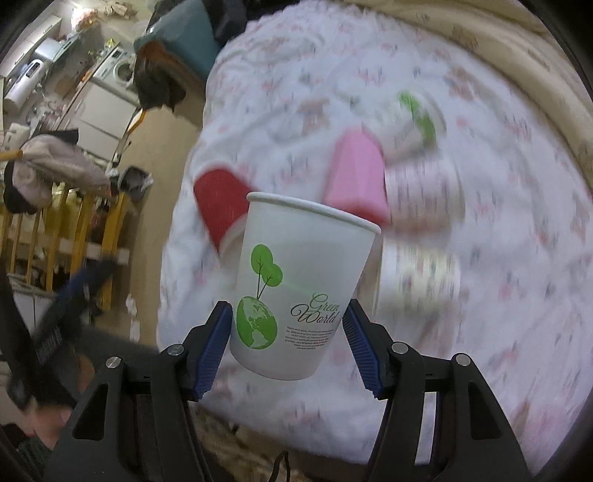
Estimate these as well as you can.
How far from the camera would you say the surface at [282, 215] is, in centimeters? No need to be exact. 8 centimeters
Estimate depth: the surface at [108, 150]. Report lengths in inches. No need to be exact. 66 inches
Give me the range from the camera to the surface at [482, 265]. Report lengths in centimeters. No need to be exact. 17 centimeters
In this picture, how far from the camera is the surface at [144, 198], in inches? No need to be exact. 50 inches
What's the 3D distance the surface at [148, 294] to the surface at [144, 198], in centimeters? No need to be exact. 64 centimeters
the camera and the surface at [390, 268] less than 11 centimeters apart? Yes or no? No
